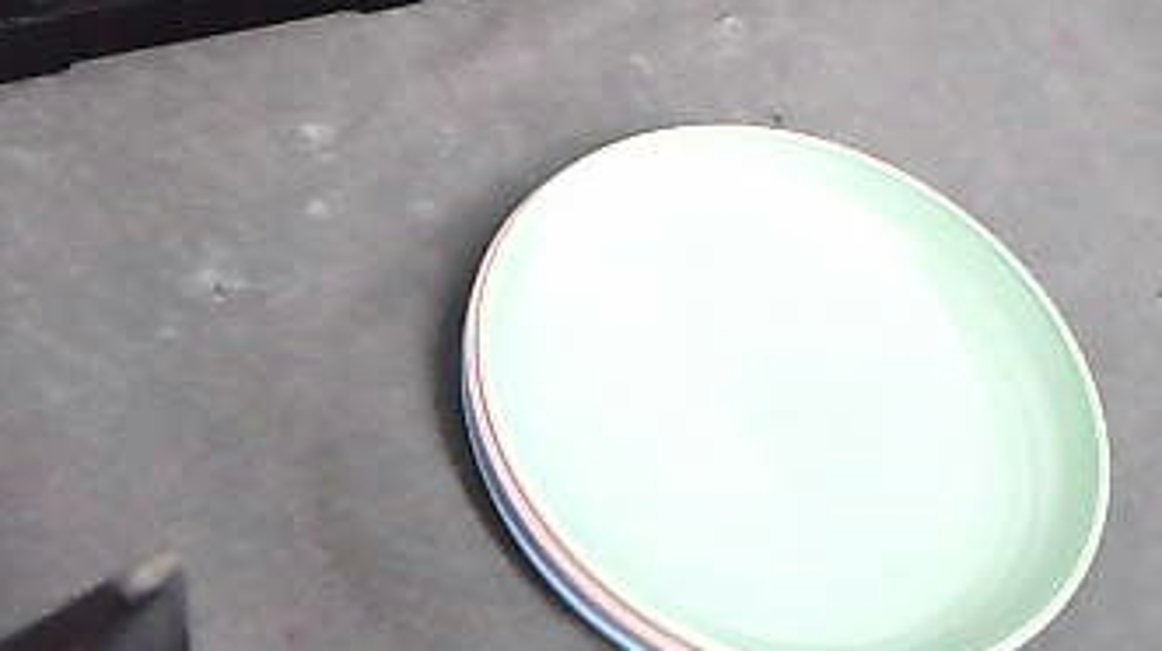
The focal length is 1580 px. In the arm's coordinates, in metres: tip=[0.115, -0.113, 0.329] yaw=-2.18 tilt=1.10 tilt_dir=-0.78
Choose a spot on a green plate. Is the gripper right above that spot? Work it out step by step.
Green plate: pixel (796, 407)
Where the gripper would land: below the image
Gap right in the image ≈ 0.115 m
Gap up in the image ≈ 0.237 m
Image right, in the arm's axes = (cos(yaw), sin(yaw)) = (cos(-2.18), sin(-2.18)) = (-0.572, -0.820)
Image up, in the arm's axes = (-sin(yaw), cos(yaw)) = (0.820, -0.572)
Move = gap right × image right + gap up × image up = 0.115 × (-0.572, -0.820) + 0.237 × (0.820, -0.572) = (0.129, -0.230) m
New position = tip + move = (0.115, -0.113) + (0.129, -0.230) = (0.244, -0.343) m
Length of the move = √(0.129² + (-0.230)²) = 0.264 m
Lined up (within 0.02 m)? 0.264 ≥ 0.02, so no
